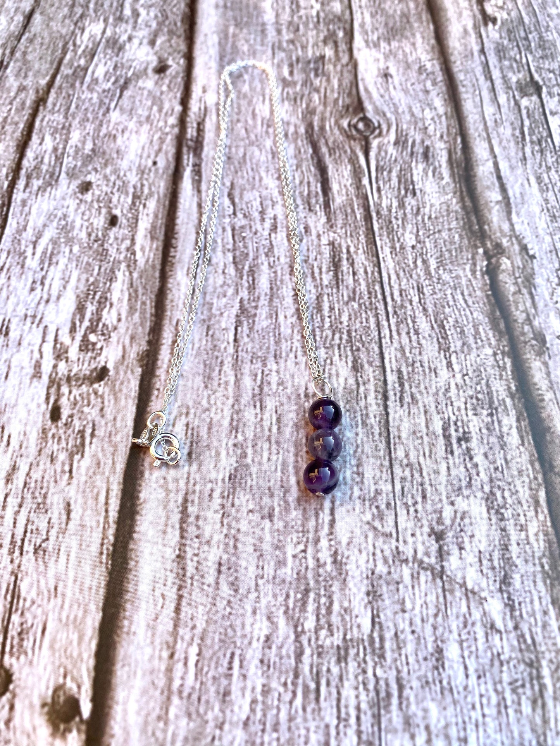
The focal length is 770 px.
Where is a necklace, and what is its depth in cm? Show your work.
Location: (323, 406)
Edges: (231, 66), (308, 489)
Span in the image = sqrt((308 - 231)**2 + (489 - 66)**2) = 430 px
Actual span ~ 11.5 cm
Depth = focal length * actual span / span in the image = 770 * 11.5 / 430 = 20.6 cm
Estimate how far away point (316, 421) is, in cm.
19.7
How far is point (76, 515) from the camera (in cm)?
18.9
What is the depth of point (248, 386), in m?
0.21
